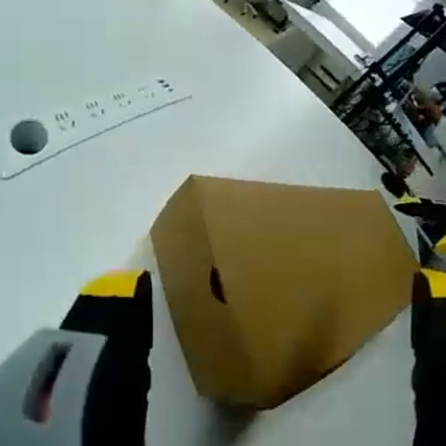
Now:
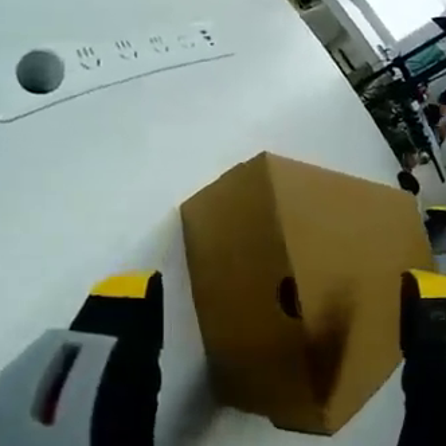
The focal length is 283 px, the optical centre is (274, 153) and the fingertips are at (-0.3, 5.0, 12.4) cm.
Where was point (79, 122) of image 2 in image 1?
[65, 173]
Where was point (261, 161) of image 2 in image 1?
[190, 184]
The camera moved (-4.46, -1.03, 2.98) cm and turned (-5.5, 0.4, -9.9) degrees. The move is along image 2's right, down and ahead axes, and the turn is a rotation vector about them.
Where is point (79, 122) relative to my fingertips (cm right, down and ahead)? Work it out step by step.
In image 1: (65, 173)
Lens distortion: too large to triangulate
Depth by eye ≈ 16.1 cm
Right of the camera ≈ -13.5 cm
Down from the camera ≈ -2.1 cm
Offset = (right, down, depth) - fingertips = (-13.5, -2.1, 16.1) - (-0.3, 5.0, 12.4) = (-13.2, -7.1, 3.7) cm
Between the fingers? no
